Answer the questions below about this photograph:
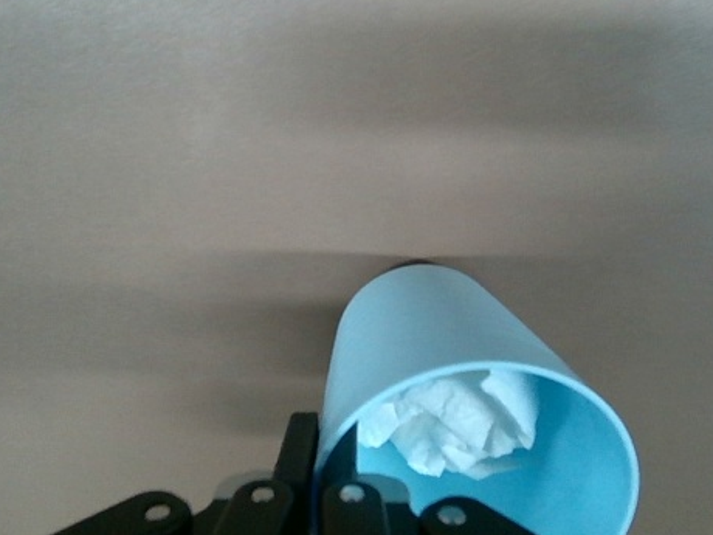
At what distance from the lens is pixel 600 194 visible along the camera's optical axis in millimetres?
197

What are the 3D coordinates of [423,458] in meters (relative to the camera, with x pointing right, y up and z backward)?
(0.021, -0.060, -0.191)

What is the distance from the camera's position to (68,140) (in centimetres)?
19.5

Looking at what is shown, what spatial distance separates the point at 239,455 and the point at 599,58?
0.194m

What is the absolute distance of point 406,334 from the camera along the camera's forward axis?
0.158 m

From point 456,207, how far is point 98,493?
188mm

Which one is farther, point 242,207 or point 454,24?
point 242,207

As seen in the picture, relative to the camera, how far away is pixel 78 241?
0.208 m

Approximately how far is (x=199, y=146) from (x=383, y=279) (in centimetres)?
7.5

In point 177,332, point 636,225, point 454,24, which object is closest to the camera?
point 454,24

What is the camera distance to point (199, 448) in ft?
0.793

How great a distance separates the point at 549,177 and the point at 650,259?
4.8cm

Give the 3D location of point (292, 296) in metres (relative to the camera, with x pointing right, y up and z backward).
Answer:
(-0.023, -0.010, -0.215)

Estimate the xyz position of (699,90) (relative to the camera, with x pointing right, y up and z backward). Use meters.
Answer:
(0.107, 0.055, -0.183)

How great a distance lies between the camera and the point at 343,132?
0.192 meters

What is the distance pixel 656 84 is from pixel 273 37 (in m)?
0.119

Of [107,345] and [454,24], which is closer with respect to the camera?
[454,24]

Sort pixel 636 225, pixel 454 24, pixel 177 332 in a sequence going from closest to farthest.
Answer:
pixel 454 24 → pixel 636 225 → pixel 177 332

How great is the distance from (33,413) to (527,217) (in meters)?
0.202

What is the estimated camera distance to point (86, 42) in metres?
0.183

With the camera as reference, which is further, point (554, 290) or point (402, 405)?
point (554, 290)

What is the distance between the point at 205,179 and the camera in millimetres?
199

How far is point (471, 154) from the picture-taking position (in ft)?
0.634
